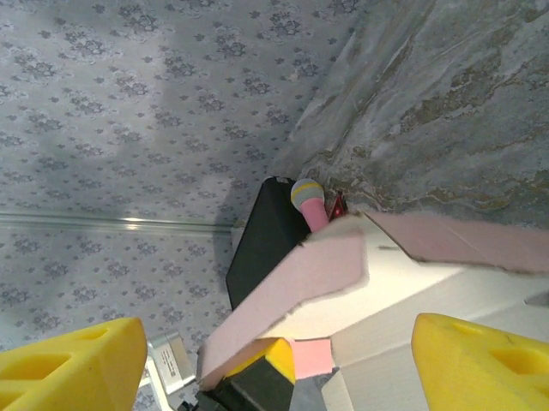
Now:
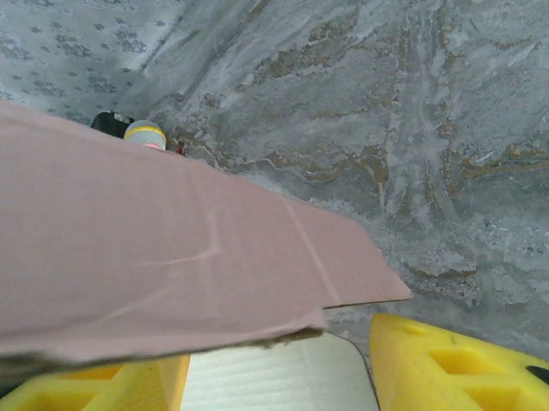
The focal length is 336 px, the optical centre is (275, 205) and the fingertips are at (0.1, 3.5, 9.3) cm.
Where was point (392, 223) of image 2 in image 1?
out of view
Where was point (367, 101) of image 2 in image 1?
[530, 130]
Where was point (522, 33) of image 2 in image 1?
out of view
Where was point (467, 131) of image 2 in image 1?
out of view
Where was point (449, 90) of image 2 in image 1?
out of view
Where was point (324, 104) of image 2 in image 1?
[482, 140]
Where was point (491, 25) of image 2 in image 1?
out of view
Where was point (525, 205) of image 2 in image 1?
out of view
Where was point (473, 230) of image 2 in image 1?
out of view
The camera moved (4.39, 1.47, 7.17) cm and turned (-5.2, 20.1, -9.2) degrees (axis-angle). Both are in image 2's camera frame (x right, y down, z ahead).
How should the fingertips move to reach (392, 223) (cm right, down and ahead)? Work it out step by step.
Match in image 1: out of view, so can't triangulate
Depth ≈ 21.9 cm
Right of the camera = (x - centre x) × depth / focal length = (392 - 275) × 21.9 / 336 = 7.6 cm
Down from the camera = (y - centre y) × depth / focal length = (223 - 205) × 21.9 / 336 = 1.2 cm
Offset = (right, down, depth) - fingertips = (7.6, 1.2, 21.9) - (0.1, 3.5, 9.3) = (7.5, -2.3, 12.6) cm
Would closing now pinch that exact spot? no
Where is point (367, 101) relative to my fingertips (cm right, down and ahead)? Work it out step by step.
Match in image 1: (530, 130)
Lens distortion: small
Without the rotation = (530, 130) rotated by (5.2, -20.1, 9.2) degrees = (390, 140)
Disparity in y = 140 - 101 = 39 px
Pixels from centre = 140 - 205 = -65 px
Depth = (focal length × move down - pixels from centre × move ahead) / disparity = (336 × 1.47 - (-65) × 7.17) / 39 = (493.92 - (-466.05)) / 39 = 959.97 / 39 = 24.6 cm
Right of the camera = (x - centre x) × depth / focal length = (367 - 275) × 24.6 / 336 = 6.7 cm
Down from the camera = (y - centre y) × depth / focal length = (101 - 205) × 24.6 / 336 = -7.6 cm
Offset = (right, down, depth) - fingertips = (6.7, -7.6, 24.6) - (0.1, 3.5, 9.3) = (6.6, -11.1, 15.3) cm
Would closing now pinch that exact spot? no
